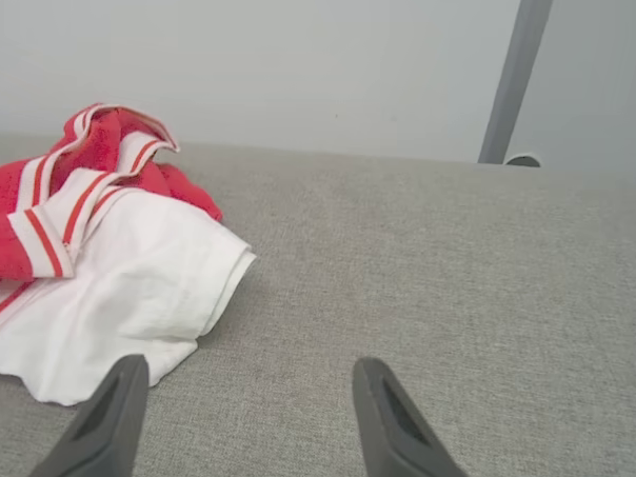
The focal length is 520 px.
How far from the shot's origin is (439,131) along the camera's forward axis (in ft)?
2.044

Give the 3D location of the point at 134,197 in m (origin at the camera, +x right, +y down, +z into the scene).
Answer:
(-0.089, -0.020, 0.245)

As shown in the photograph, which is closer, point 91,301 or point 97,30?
point 91,301

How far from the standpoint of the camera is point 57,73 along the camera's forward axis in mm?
590

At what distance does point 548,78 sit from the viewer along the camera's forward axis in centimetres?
59.5

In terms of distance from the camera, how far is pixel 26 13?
1.814 feet

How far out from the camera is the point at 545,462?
211 millimetres

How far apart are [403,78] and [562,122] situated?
0.183 metres

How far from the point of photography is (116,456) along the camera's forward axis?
0.256 feet

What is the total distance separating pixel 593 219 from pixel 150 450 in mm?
306

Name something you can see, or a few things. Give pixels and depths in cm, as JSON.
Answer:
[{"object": "garment", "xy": [14, 259], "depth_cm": 21.3}]

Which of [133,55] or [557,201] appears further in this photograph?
[133,55]

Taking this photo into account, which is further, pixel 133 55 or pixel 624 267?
pixel 133 55

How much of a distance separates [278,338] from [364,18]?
41.5 centimetres

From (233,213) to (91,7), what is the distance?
1.216 feet

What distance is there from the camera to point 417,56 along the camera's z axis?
0.577m

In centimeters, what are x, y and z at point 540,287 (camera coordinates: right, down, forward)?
(11.7, 2.7, 29.5)

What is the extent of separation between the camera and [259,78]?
1.946ft
